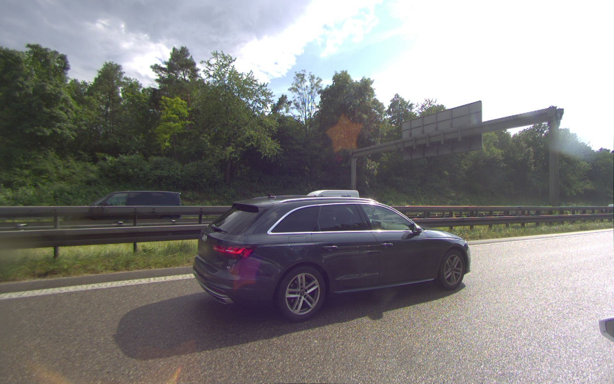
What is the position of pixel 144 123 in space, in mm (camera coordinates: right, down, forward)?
(-20661, -8501, 39356)

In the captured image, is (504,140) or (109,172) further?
(504,140)

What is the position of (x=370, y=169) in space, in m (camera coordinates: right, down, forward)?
(9.23, -3.57, 47.24)

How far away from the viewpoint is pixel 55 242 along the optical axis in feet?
18.8

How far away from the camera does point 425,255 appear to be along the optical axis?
484 cm

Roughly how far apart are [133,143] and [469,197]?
51038 millimetres

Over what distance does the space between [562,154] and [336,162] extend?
5782cm

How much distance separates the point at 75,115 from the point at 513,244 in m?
40.0

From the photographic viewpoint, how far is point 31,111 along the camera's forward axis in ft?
86.2

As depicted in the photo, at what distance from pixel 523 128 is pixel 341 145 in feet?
185

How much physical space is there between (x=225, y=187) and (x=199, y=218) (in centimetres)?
3174

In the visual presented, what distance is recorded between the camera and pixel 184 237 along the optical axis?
326 centimetres

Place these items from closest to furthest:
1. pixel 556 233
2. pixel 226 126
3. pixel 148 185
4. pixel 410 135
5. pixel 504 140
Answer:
pixel 556 233 → pixel 410 135 → pixel 148 185 → pixel 226 126 → pixel 504 140

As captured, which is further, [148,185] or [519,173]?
[519,173]

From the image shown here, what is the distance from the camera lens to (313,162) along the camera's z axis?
4357 centimetres

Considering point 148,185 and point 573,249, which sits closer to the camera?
point 573,249

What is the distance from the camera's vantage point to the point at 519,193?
214ft

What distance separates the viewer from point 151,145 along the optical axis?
1574 inches

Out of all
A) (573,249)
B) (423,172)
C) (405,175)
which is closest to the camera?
(573,249)

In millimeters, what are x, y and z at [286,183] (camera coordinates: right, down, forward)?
(-2801, -1237, 38473)

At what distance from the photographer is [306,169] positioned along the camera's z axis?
43.9 m

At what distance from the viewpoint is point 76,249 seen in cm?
662

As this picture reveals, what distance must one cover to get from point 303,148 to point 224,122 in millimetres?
10049
